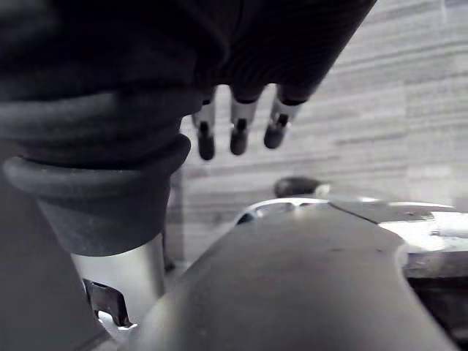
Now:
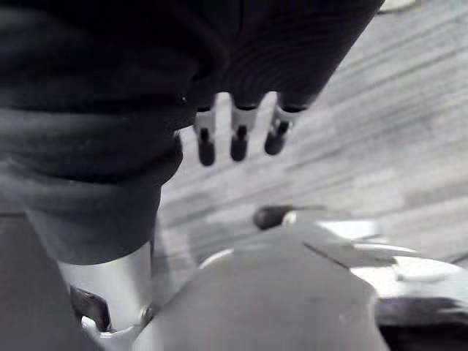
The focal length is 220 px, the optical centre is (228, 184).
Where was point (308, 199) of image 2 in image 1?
[352, 178]
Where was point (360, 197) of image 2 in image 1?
[409, 187]
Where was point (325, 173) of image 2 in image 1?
[379, 155]
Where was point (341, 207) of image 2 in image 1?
[386, 194]
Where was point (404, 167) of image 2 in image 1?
[465, 167]
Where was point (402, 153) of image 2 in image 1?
[467, 152]
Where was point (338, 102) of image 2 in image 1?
[417, 82]
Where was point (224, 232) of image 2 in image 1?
[251, 193]
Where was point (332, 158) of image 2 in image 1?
[392, 141]
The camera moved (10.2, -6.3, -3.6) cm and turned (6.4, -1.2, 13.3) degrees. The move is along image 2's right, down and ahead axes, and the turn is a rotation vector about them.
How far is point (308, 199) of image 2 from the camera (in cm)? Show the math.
Match in image 1: (352, 178)
Lens distortion: small
Without the rotation = (352, 178) rotated by (-6.4, 1.2, -13.3) degrees = (356, 173)
Shift in x = 356 - 308 = 48 px
Pixels from centre = 356 - 228 = 128 px
Depth = (focal length × move right - pixels from centre × move ahead) / shift = (220 × 10.2 - 128 × (-3.6)) / 48 = (2244 - (-460.8)) / 48 = 2704.8 / 48 = 56.4 cm
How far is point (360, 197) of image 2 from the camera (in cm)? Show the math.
Match in image 1: (409, 187)
Lens distortion: small
Without the rotation = (409, 187) rotated by (-6.4, 1.2, -13.3) degrees = (415, 169)
Shift in x = 415 - 360 = 55 px
Pixels from centre = 415 - 228 = 187 px
Depth = (focal length × move right - pixels from centre × move ahead) / shift = (220 × 10.2 - 187 × (-3.6)) / 55 = (2244 - (-673.2)) / 55 = 2917.2 / 55 = 53.0 cm
